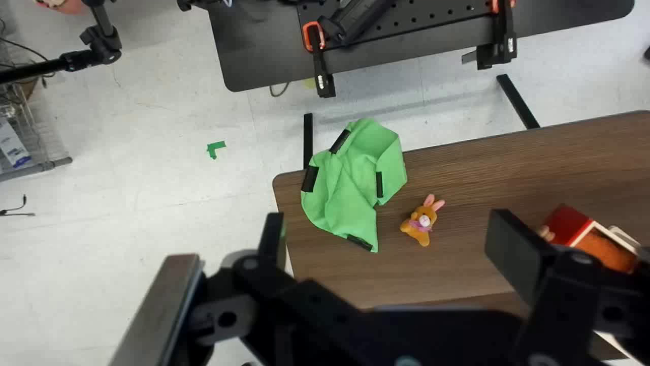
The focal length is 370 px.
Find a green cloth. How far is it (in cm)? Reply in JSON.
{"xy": [351, 188], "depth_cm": 66.1}
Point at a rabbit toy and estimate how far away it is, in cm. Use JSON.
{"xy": [422, 218], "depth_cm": 64.6}
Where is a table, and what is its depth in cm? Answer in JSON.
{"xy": [482, 173], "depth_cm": 64.3}
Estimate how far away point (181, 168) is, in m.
1.508
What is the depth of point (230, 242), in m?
1.580
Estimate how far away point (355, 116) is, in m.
1.377
